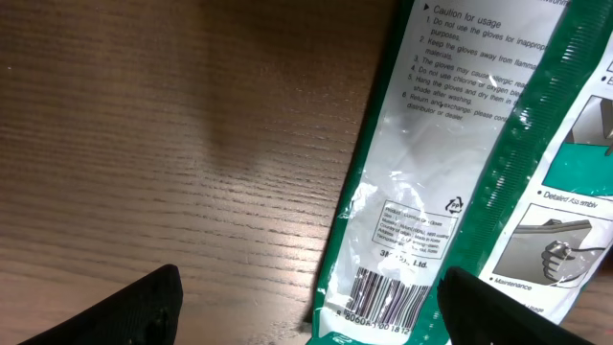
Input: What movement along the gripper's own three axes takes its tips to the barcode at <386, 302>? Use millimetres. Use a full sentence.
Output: Expressed in the hand's own frame, the displacement to the barcode at <386, 302> is 39 mm to the right, 51 mm down and 38 mm forward.
